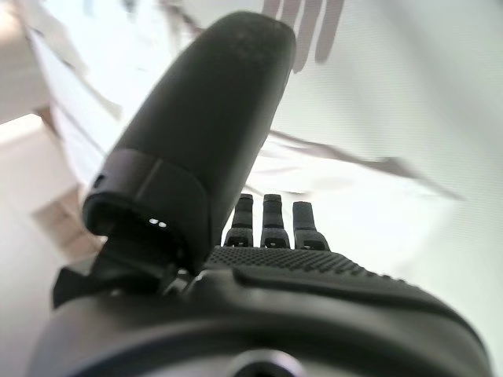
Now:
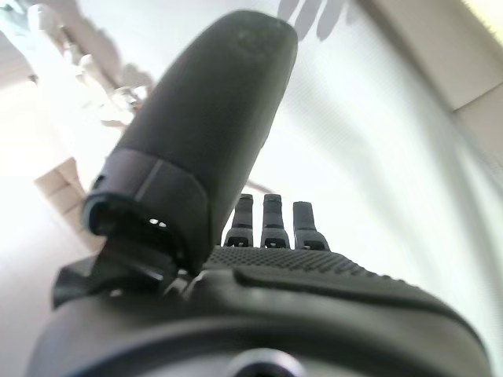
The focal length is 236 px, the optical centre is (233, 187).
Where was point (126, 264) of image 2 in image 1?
on the gripper
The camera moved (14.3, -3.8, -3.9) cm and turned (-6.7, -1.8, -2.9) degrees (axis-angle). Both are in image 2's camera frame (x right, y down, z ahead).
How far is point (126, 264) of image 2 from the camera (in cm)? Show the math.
Match in image 1: it moves with the camera, so can't triangulate
Depth ≈ 4.7 cm
